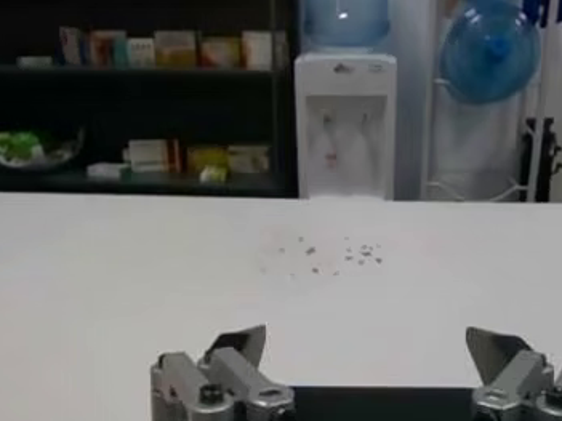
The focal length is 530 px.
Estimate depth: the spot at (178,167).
199.1 centimeters.
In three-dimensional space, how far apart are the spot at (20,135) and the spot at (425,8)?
148.0 centimeters.
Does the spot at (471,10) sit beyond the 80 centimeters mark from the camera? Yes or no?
Yes.
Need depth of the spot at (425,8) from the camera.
172.0 centimeters.
